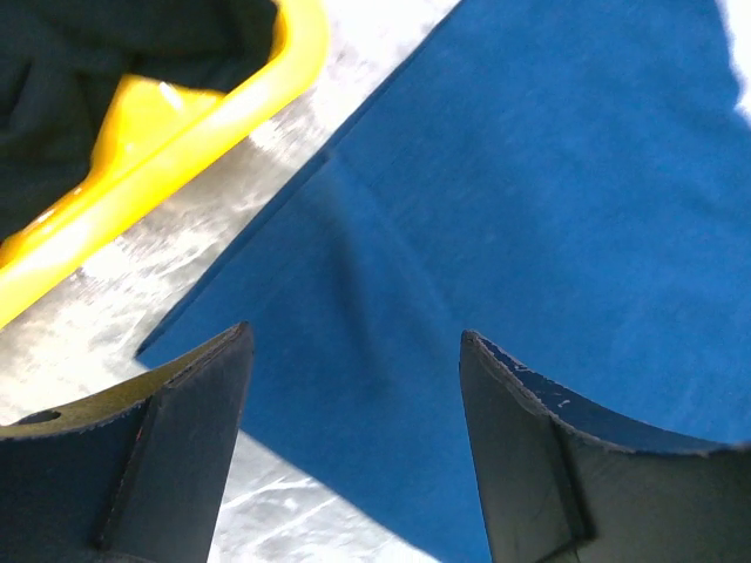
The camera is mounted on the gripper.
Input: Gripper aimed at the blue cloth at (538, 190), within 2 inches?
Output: no
